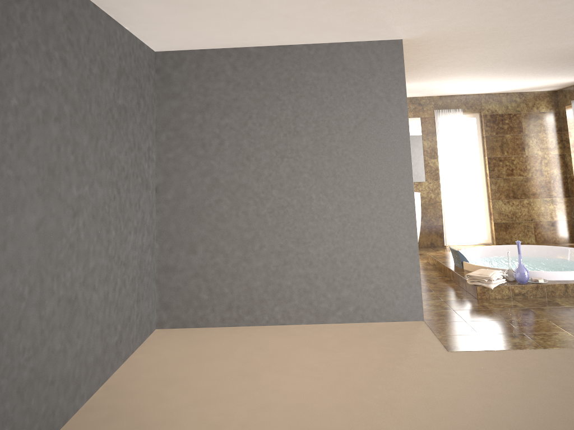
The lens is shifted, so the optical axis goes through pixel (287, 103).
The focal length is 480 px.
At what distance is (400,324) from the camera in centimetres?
410

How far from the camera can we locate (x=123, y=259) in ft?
11.8

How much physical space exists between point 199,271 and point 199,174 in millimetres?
851

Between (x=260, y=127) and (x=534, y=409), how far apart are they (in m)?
2.81

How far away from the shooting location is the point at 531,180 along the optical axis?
800 centimetres

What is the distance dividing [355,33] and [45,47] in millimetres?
2533

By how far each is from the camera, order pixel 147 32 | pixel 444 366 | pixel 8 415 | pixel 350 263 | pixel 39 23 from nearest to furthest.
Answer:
pixel 8 415
pixel 39 23
pixel 444 366
pixel 147 32
pixel 350 263

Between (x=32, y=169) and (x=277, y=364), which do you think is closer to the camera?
(x=32, y=169)

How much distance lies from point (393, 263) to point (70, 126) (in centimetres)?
290

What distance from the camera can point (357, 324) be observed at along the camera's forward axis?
4.15m

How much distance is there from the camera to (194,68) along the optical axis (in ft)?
15.0

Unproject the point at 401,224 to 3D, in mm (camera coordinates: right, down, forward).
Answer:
(1014, 1067, 4285)

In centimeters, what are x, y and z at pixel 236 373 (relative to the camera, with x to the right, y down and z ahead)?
(-33, 180, 323)

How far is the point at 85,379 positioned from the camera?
9.53 ft

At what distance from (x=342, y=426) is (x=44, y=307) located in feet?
5.44

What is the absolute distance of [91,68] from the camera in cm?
319

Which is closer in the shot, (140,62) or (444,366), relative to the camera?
(444,366)

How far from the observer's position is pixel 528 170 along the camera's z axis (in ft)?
26.3

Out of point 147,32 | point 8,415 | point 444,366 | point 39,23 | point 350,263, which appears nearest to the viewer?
point 8,415

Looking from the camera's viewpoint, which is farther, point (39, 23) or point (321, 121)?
point (321, 121)

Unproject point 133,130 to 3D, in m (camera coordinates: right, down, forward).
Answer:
(-1.24, 0.21, 3.92)

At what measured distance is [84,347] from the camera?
2909mm

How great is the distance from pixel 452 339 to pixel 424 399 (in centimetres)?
105
